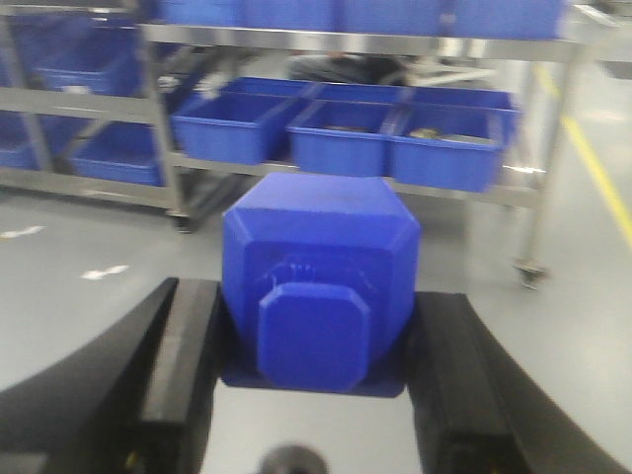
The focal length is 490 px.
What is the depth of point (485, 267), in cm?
185.3
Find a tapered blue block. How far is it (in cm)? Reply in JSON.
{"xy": [321, 257], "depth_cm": 10.0}
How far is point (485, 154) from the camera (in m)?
1.487
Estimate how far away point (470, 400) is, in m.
0.078
